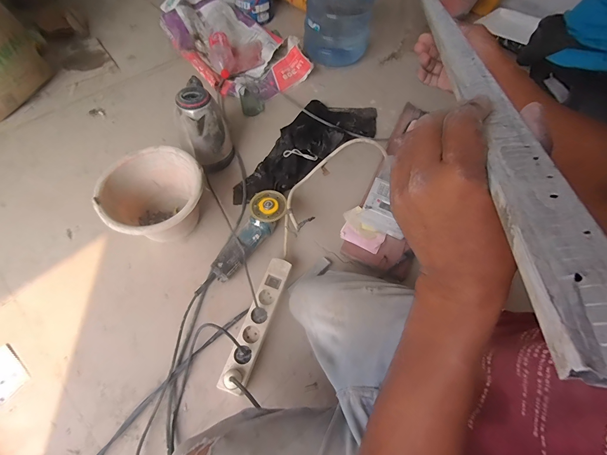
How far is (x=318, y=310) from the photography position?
0.612 meters

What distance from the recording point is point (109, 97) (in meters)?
1.115

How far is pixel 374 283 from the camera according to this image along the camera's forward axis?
1.967 feet

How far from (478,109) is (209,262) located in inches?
31.16

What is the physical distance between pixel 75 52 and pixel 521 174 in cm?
159.2

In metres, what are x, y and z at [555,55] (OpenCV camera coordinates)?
(0.734, -0.501, 0.902)

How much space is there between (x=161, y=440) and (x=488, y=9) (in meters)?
2.021

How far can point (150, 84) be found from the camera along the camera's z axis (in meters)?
1.153

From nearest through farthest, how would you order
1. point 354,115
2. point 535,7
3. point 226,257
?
point 226,257 → point 354,115 → point 535,7

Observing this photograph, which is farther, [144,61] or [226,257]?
[144,61]

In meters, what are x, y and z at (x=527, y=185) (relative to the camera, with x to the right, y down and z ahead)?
(0.111, -0.021, 0.153)

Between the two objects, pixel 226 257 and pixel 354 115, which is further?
pixel 354 115

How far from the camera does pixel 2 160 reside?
0.945m

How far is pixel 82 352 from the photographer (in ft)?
2.326

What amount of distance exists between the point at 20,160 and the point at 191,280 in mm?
690

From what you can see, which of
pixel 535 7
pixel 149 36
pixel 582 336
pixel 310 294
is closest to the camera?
pixel 582 336

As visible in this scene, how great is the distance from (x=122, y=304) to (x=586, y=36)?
1.409 m

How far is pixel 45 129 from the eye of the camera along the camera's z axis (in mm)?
1006

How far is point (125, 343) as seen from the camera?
720 millimetres

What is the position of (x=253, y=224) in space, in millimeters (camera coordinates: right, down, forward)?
(-133, -7, 827)

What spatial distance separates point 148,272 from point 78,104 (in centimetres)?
71.2

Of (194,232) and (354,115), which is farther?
(354,115)

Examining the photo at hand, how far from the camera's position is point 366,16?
1.175 metres
